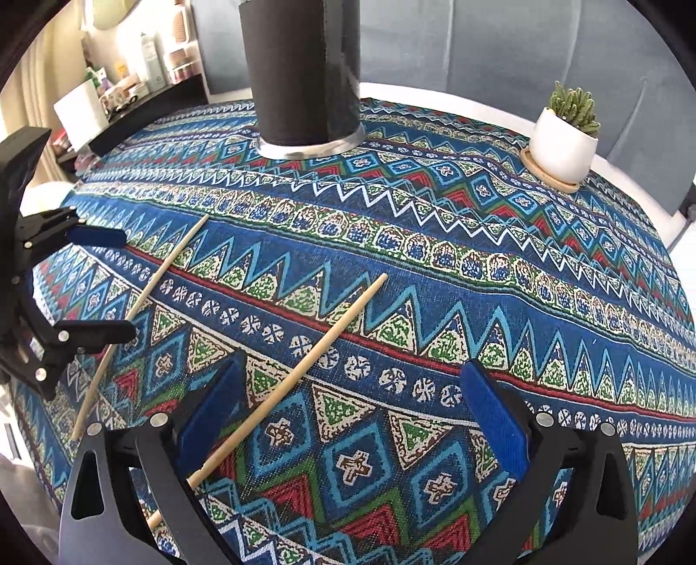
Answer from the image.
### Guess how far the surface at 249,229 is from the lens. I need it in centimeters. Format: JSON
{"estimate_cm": 17}

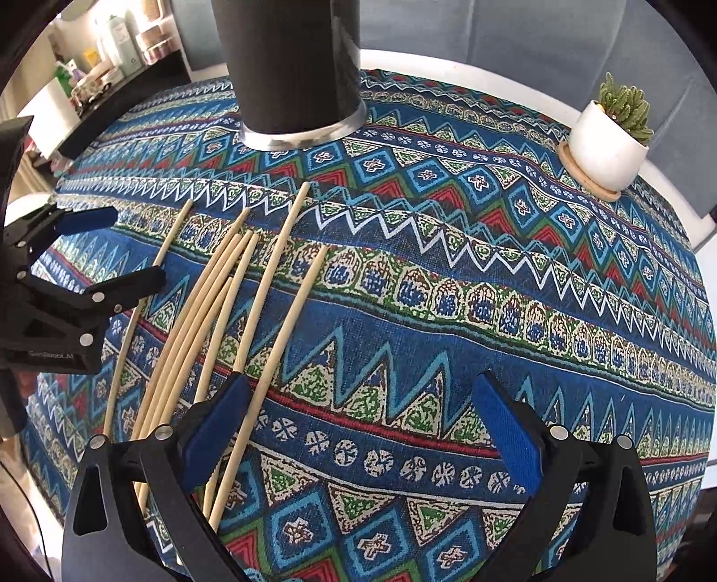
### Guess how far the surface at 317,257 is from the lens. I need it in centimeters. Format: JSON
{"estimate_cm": 14}

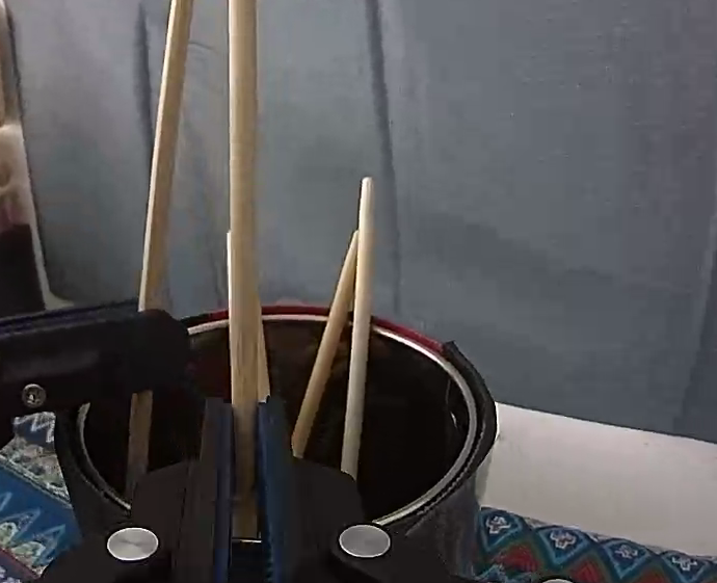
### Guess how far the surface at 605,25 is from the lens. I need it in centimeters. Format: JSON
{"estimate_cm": 31}

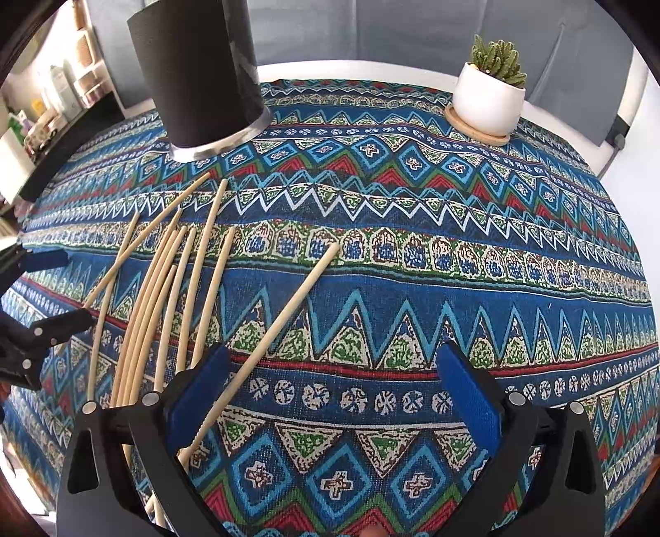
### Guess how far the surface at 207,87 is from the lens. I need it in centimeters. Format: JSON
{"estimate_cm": 15}

